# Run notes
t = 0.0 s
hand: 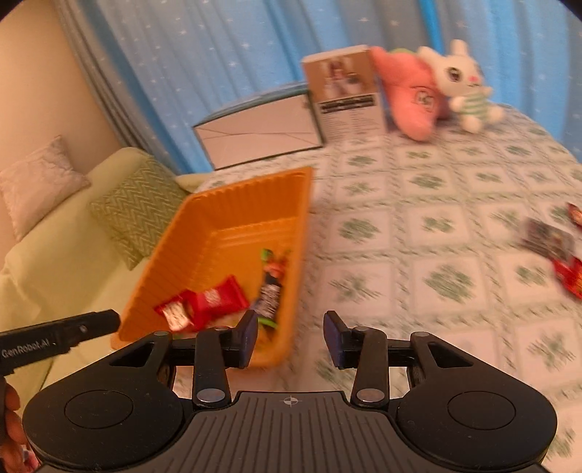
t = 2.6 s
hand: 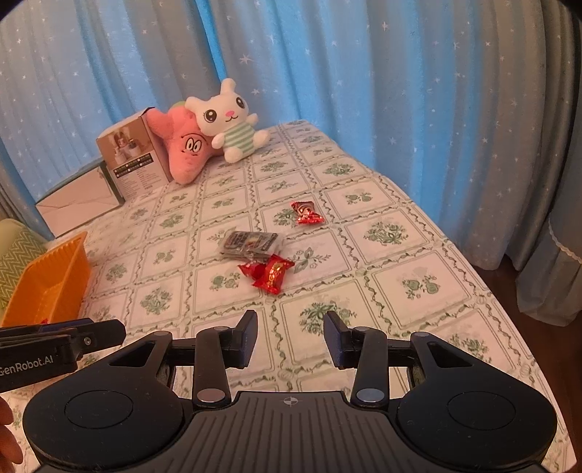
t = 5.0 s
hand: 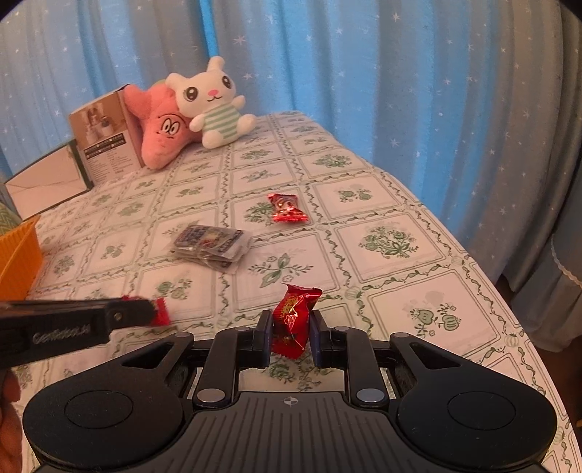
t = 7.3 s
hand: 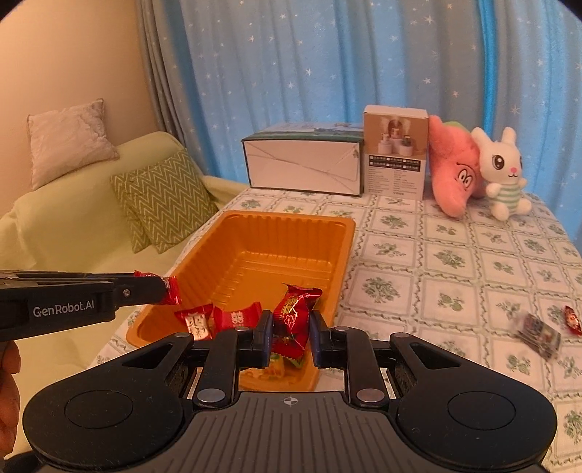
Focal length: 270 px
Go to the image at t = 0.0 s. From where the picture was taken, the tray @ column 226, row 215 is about 16.4 inches away.
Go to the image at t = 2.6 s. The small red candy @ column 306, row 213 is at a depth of 14.1 inches.
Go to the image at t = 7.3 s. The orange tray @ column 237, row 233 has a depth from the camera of 17.5 inches.
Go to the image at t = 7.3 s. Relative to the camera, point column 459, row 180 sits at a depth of 18.1 inches.
